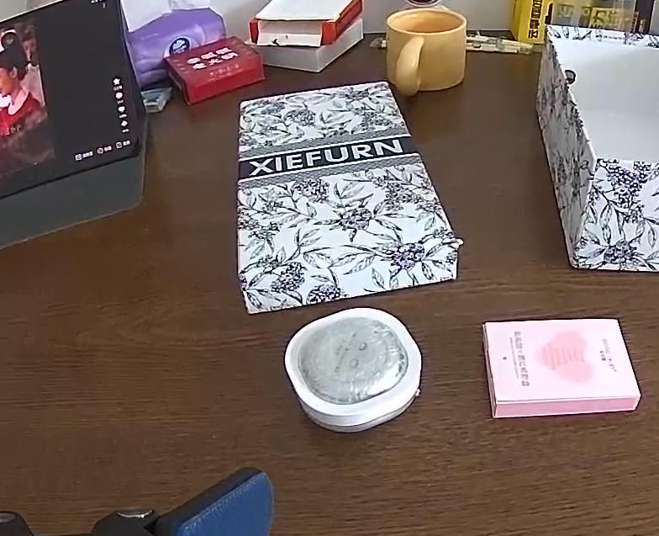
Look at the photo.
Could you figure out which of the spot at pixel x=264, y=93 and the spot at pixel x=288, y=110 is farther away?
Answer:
the spot at pixel x=264, y=93
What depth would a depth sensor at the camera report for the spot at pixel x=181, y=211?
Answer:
56.5 centimeters
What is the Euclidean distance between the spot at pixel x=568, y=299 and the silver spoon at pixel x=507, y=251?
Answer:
No silver spoon in view, so I can't say.
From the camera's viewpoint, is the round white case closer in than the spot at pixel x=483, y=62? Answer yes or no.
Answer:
yes
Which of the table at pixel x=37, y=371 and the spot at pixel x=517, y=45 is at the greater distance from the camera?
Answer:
the spot at pixel x=517, y=45
